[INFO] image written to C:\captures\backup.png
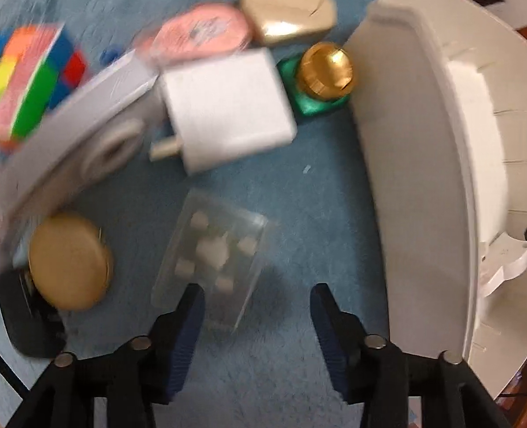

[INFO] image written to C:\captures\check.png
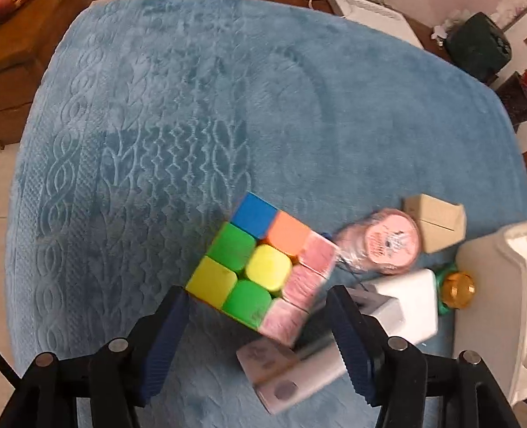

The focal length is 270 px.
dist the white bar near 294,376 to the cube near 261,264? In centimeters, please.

5.7 centimeters

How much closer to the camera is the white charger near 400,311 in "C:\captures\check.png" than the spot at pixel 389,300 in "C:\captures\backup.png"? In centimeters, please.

3.7 centimeters

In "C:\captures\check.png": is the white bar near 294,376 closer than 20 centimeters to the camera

yes

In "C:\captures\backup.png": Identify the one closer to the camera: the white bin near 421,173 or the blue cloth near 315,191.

the white bin

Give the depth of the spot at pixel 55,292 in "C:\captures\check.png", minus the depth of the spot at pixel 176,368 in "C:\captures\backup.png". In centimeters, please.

6.1 centimeters

